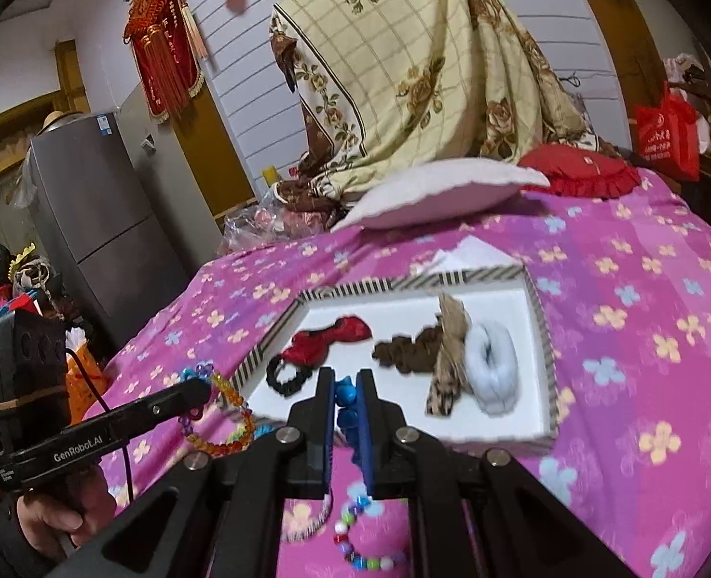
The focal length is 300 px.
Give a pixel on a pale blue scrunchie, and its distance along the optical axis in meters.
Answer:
(491, 364), 0.206 meters

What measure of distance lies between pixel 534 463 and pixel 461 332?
14.3 cm

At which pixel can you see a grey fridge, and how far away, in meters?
(93, 212), 0.943 meters

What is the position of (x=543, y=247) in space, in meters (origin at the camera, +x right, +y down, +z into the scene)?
(0.299, -0.068, 0.396)

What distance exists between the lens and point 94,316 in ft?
3.16

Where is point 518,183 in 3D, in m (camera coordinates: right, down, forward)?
(0.292, -0.190, 0.444)

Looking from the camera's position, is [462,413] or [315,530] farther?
[462,413]

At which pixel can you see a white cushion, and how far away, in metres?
(445, 190), 0.493 metres

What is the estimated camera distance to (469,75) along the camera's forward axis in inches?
26.00

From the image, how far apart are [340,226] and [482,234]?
0.881 ft

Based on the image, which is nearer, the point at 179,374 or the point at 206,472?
the point at 206,472

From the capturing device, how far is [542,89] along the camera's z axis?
650 millimetres

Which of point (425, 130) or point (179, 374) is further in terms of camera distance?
point (425, 130)

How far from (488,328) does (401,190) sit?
0.38 metres

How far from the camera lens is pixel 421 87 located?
2.569 feet

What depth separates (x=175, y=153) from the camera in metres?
1.35

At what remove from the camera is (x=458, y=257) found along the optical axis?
1.445 feet

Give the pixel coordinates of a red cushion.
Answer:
(581, 169)

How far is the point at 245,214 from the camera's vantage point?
40.28 inches

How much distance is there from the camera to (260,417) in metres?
0.25

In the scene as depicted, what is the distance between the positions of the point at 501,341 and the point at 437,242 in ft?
1.12

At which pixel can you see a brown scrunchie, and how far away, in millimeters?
[402,352], 289 millimeters

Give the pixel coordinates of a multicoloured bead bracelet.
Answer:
(362, 562)
